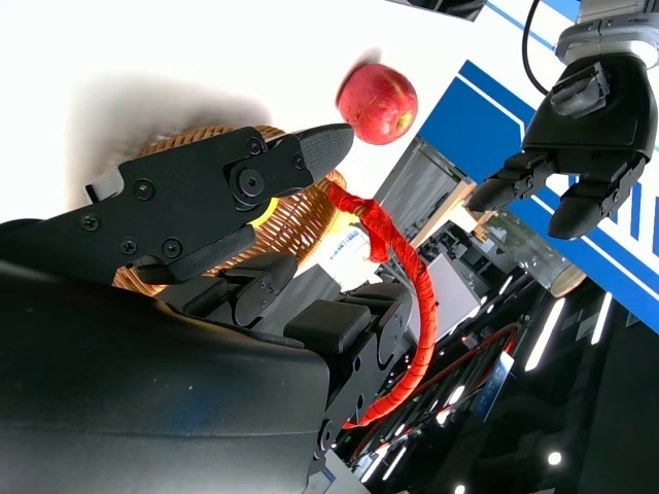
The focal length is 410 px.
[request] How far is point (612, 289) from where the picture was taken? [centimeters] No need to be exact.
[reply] 111cm, roughly.
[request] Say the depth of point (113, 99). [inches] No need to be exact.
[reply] 9in or so.
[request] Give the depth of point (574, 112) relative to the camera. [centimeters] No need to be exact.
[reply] Somewhere near 30cm.
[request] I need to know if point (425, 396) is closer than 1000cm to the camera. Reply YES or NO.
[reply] YES
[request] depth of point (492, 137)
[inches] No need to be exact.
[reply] About 47in from the camera.
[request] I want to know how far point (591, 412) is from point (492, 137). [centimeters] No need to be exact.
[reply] It's about 276cm.
